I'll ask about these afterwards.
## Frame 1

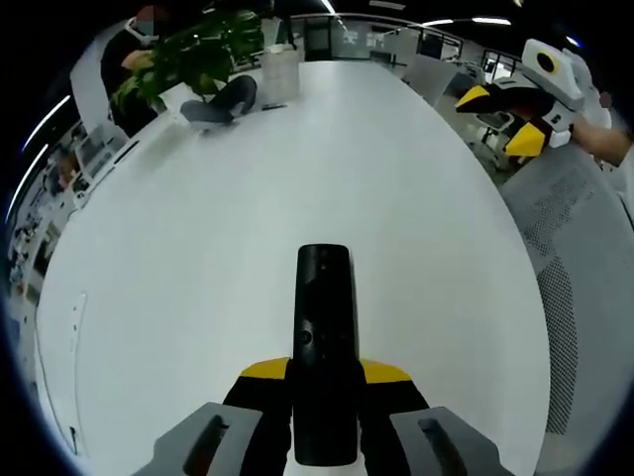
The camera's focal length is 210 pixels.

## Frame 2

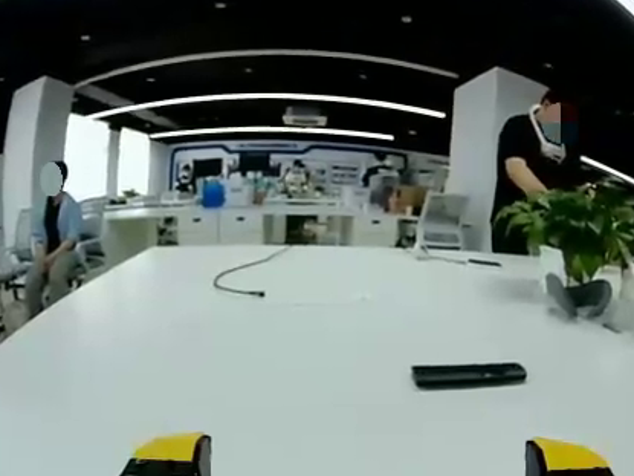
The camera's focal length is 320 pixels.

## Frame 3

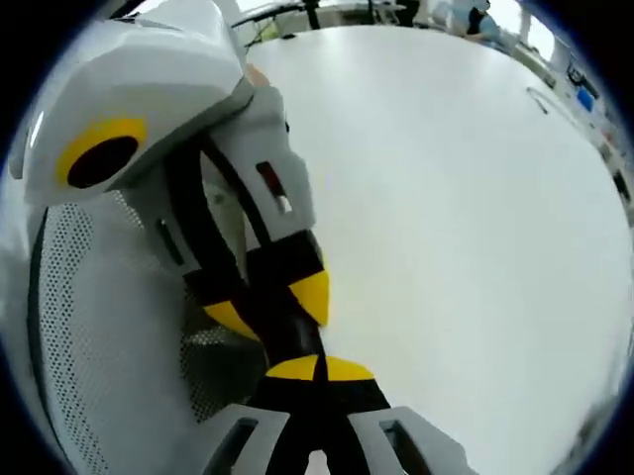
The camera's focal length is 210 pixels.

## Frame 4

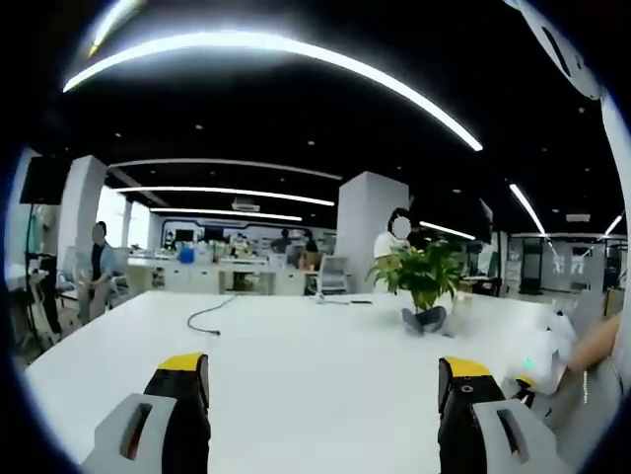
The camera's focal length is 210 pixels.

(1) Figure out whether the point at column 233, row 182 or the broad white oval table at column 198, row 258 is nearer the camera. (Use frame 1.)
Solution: The broad white oval table at column 198, row 258.
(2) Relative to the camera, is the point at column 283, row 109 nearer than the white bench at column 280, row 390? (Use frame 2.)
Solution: No.
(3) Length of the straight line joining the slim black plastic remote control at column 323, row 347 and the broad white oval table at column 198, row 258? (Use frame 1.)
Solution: 140 mm.
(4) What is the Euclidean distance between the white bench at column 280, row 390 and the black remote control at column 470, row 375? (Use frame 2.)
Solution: 225 mm.
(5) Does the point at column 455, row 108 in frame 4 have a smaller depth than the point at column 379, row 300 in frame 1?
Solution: No.
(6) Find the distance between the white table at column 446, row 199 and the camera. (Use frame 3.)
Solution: 147 mm.
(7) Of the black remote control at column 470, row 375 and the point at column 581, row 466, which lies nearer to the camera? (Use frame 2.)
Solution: The point at column 581, row 466.
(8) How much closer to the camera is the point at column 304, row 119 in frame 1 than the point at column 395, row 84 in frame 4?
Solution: 897 mm.
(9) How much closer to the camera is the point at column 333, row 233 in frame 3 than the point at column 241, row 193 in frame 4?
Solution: 4121 mm.
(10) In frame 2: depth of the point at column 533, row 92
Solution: 2457 mm.
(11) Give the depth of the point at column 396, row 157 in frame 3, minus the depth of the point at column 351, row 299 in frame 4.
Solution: -1032 mm.
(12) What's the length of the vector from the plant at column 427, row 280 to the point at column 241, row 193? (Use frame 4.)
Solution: 4514 mm.
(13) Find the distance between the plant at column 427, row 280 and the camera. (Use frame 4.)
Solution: 696 mm.
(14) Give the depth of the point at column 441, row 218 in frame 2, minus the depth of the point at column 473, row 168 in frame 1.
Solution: 2494 mm.
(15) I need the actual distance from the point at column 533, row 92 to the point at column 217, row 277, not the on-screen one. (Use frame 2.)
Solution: 3293 mm.
